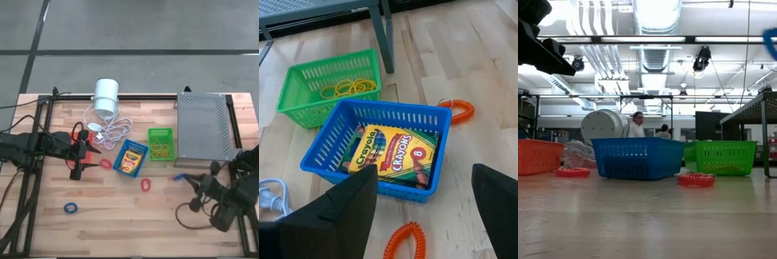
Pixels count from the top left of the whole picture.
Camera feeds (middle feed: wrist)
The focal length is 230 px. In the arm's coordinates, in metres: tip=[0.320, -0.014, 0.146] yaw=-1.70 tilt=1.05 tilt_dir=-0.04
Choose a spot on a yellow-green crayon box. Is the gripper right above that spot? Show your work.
Yellow-green crayon box: pixel (393, 152)
Going straight down, the gripper lands at: (439, 253)
Error right in the image ≈ -0.044 m
Error up in the image ≈ 0.103 m
Image right, in the arm's axes = (cos(yaw), sin(yaw)) = (cos(-1.70), sin(-1.70)) = (-0.129, -0.992)
Image up, in the arm's axes = (-sin(yaw), cos(yaw)) = (0.992, -0.129)
Move = error right × image right + error up × image up = -0.044 × (-0.129, -0.992) + 0.103 × (0.992, -0.129) = (0.108, 0.030) m
New position = tip + move = (0.320, -0.014) + (0.108, 0.030) = (0.428, 0.016) m
Length of the move = √(0.108² + 0.030²) = 0.112 m
Lined up (within 0.02 m)? 0.112 ≥ 0.02, so no
